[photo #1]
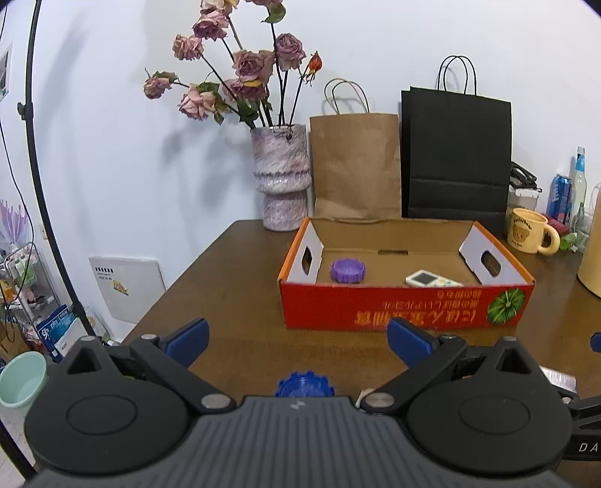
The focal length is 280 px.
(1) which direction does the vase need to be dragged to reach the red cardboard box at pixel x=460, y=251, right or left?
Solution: right
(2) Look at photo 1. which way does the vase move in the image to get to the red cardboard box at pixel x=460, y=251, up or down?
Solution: down
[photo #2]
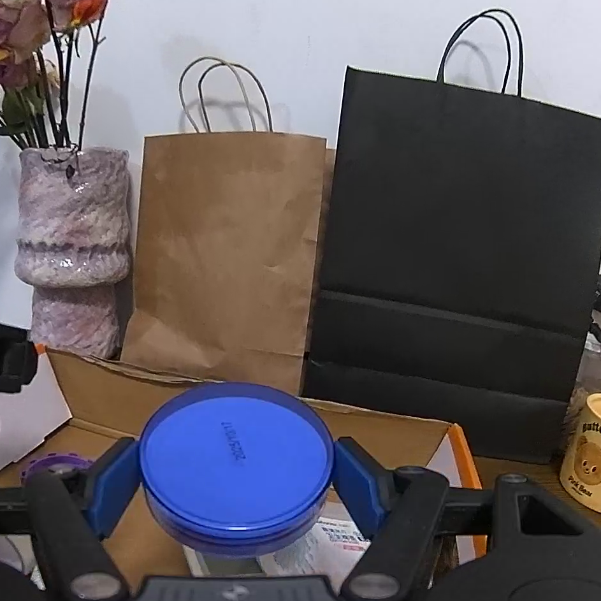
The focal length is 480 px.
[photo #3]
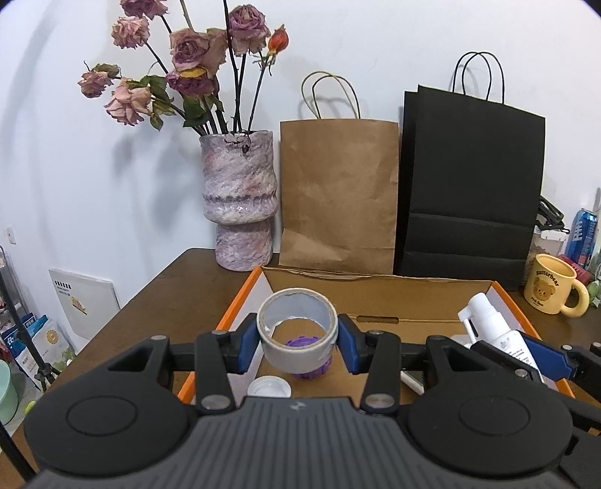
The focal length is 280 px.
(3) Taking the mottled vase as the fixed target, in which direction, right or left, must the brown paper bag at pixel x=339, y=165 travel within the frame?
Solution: left
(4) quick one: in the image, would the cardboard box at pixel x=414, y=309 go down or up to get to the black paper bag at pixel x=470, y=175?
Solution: up
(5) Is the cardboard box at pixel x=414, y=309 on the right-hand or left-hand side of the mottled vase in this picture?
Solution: right
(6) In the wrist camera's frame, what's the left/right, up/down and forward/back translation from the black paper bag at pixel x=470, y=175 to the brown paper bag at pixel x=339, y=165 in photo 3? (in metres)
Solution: left 0.204 m / up 0.024 m / forward 0.080 m
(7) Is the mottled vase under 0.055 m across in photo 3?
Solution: no
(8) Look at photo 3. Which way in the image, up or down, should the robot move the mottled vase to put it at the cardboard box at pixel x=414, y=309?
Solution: down
